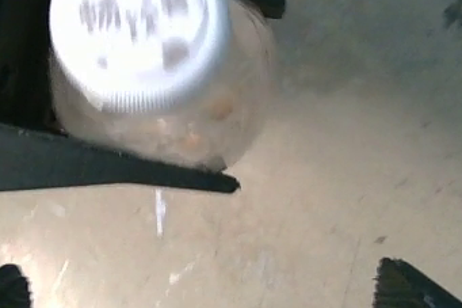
Q: What would it take, sideways and vertically, for the arm to point at the white cap near 141,18 (inches)? Positive means left and up.
A: [+0.4, +1.9]
